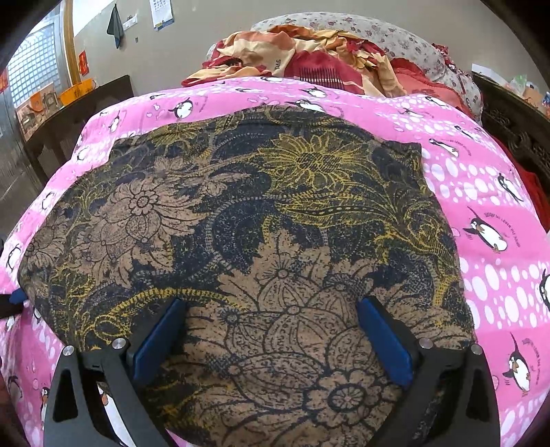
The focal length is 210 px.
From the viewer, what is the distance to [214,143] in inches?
7.81

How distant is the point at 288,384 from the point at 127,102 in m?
0.534

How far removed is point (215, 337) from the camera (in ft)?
0.317

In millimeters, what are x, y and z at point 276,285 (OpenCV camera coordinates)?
(3, 28, 113)

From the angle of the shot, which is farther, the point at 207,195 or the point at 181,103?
the point at 181,103

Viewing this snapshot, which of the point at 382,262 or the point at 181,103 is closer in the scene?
the point at 382,262

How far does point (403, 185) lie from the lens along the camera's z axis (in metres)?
0.151

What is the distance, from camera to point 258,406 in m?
0.074

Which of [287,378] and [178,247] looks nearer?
[287,378]

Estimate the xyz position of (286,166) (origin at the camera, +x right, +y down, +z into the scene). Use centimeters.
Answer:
(1.2, -5.8, 17.0)

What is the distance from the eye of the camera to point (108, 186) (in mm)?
195

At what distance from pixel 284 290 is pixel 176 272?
0.067 meters

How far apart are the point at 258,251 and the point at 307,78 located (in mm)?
670

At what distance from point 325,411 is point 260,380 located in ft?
0.116

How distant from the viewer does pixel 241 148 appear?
0.617 ft

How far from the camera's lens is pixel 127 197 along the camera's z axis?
0.568 feet

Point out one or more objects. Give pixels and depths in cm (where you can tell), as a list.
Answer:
- flowered pillow [395, 38]
- cloth [241, 248]: 12.9 cm
- pink quilt [488, 193]

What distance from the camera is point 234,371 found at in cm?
8.6
